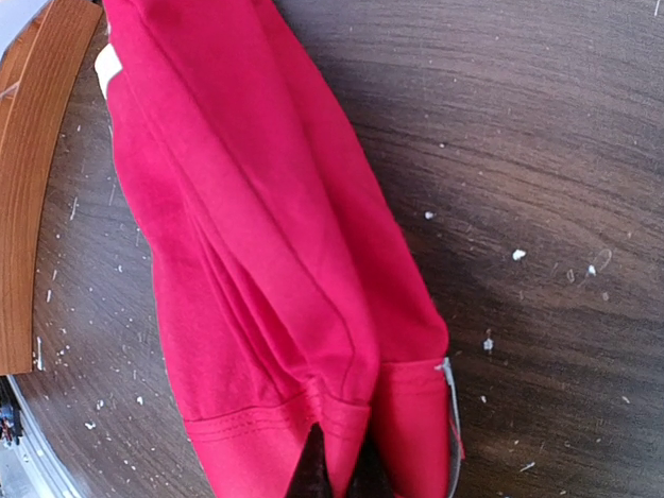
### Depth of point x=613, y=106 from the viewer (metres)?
Roughly 0.076 metres.

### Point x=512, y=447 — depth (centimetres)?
Roughly 8.4 centimetres.

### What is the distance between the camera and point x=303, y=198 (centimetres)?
Roughly 8.8 centimetres.

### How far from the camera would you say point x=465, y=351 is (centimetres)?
Roughly 9.3 centimetres.

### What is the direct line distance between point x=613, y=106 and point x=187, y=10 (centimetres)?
Roughly 14.9 centimetres.

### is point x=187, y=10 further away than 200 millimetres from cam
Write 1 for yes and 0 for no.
0

